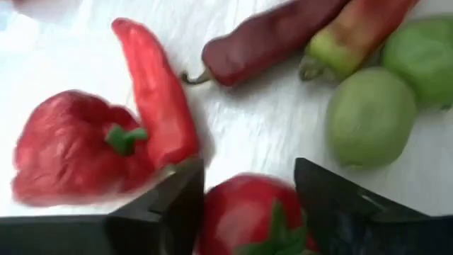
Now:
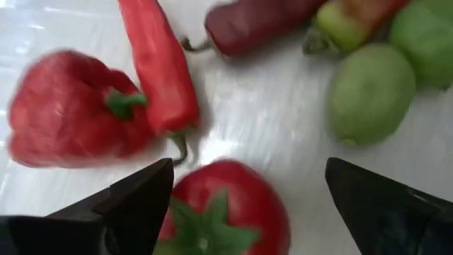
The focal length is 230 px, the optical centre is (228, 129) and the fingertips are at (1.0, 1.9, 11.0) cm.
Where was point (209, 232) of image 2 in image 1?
out of view
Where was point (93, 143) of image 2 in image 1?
[95, 180]
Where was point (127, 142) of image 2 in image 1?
[128, 177]
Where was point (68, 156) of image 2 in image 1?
[68, 194]
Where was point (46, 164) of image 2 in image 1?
[46, 204]
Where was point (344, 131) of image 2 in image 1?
[347, 156]
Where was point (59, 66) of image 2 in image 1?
[62, 107]
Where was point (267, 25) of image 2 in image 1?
[263, 55]
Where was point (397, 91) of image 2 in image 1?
[396, 114]
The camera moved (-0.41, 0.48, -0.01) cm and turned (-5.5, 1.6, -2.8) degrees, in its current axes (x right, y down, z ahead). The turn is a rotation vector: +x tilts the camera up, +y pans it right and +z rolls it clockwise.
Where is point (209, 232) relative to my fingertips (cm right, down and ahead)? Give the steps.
Match in image 1: out of view, so can't triangulate
Depth by eye: about 10.0 cm
Right of the camera = (x - centre x) * depth / focal length = (209 - 228) * 10.0 / 230 = -0.8 cm
Down from the camera = (y - centre y) * depth / focal length = (232 - 129) * 10.0 / 230 = 4.5 cm
Offset = (right, down, depth) - fingertips = (-0.8, 4.5, 10.0) - (1.0, 1.9, 11.0) = (-1.8, 2.6, -1.0) cm
Between the fingers? no
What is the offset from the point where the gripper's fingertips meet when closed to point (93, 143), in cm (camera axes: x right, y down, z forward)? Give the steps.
Match in image 1: (95, 180)
Lens distortion: small
Corrected for the turn = (95, 180) rotated by (5.5, -1.6, 2.8) degrees = (87, 151)
Parallax in y = 151 - 143 = 8 px, too small to triangulate
Depth by eye: about 11.5 cm
Right of the camera = (x - centre x) * depth / focal length = (93 - 228) * 11.5 / 230 = -6.8 cm
Down from the camera = (y - centre y) * depth / focal length = (143 - 129) * 11.5 / 230 = 0.7 cm
Offset = (right, down, depth) - fingertips = (-6.8, 0.7, 11.5) - (1.0, 1.9, 11.0) = (-7.8, -1.2, 0.5) cm
Between the fingers? no
